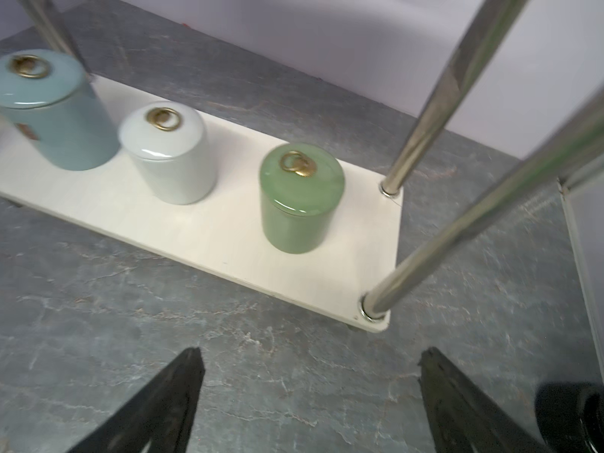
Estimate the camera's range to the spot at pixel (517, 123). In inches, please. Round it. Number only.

20

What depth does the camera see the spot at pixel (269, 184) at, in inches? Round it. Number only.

9

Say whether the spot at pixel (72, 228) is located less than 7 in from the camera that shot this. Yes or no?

no

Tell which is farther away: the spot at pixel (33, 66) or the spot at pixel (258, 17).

spot at pixel (258, 17)

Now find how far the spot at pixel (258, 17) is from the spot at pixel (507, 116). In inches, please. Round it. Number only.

22

